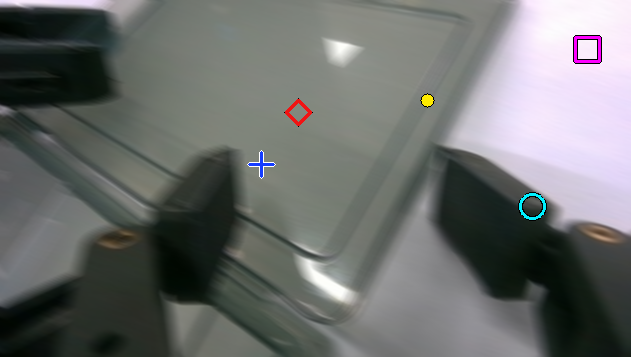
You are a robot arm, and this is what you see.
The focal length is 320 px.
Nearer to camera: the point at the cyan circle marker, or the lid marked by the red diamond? The point at the cyan circle marker
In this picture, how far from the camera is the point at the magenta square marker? 109 mm
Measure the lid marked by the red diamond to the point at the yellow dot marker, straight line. 51 mm
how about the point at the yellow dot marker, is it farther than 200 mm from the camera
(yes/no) No
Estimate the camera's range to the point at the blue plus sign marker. 130 mm
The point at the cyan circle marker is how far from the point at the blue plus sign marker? 94 mm
